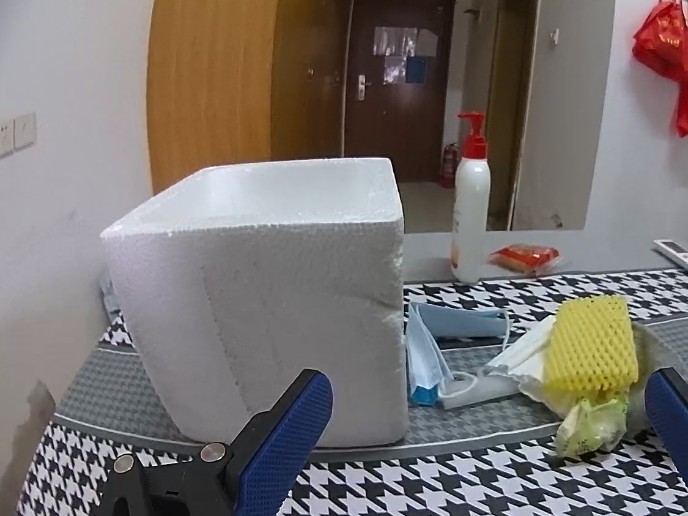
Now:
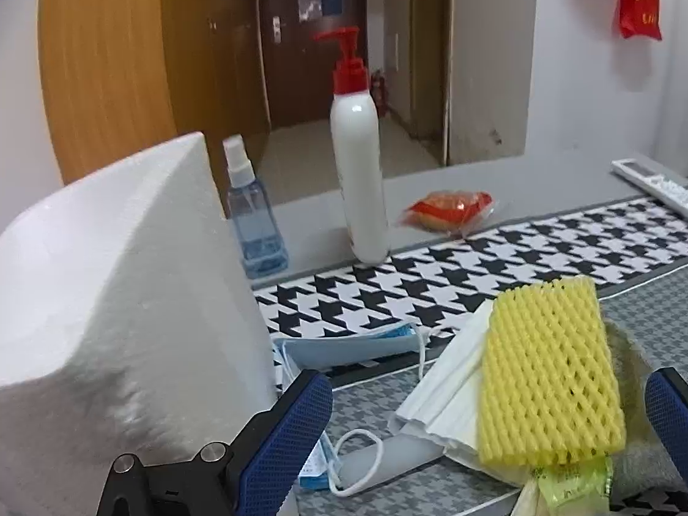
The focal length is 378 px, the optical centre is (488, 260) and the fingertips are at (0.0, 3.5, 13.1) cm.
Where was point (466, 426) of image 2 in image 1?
[536, 371]
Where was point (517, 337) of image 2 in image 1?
[574, 323]
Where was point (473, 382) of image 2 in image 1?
[541, 353]
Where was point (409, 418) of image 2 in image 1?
[496, 366]
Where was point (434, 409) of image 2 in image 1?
[514, 363]
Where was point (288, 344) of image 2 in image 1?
[420, 307]
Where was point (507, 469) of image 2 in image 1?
[560, 400]
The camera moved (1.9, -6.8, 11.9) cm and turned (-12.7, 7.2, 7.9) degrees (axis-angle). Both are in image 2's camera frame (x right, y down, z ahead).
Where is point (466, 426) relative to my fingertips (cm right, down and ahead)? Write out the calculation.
Match in image 1: (536, 371)
Lens distortion: small
Corrected for the turn = (536, 371) rotated by (12.7, -7.2, -7.9) degrees = (496, 280)
Disparity in y = 280 - 426 = -146 px
Pixels from centre = 280 - 260 = 20 px
Depth = (focal length * move down - pixels from centre * move ahead) / disparity = (378 * (-6.8) - 20 * 11.9) / (-146) = (-2570.4 - 238) / (-146) = -2808.4 / (-146) = 19.2 cm
Right of the camera: about -1.2 cm
Down from the camera: about 9.1 cm
Offset = (right, down, depth) - fingertips = (-1.2, 9.1, 19.2) - (0.0, 3.5, 13.1) = (-1.2, 5.6, 6.1) cm
Between the fingers? no
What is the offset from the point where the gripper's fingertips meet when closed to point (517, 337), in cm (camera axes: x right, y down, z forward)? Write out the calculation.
Match in image 1: (574, 323)
Lens distortion: small
Corrected for the turn = (574, 323) rotated by (12.7, -7.2, -7.9) degrees = (526, 230)
Disparity in y = 230 - 337 = -107 px
Pixels from centre = 230 - 260 = -30 px
Depth = (focal length * move down - pixels from centre * move ahead) / disparity = (378 * (-6.8) - (-30) * 11.9) / (-107) = (-2570.4 - (-357)) / (-107) = -2213.4 / (-107) = 20.7 cm
Right of the camera = (x - centre x) * depth / focal length = (517 - 488) * 20.7 / 378 = 1.6 cm
Down from the camera = (y - centre y) * depth / focal length = (337 - 260) * 20.7 / 378 = 4.2 cm
Offset = (right, down, depth) - fingertips = (1.6, 4.2, 20.7) - (0.0, 3.5, 13.1) = (1.6, 0.7, 7.6) cm
Between the fingers? no
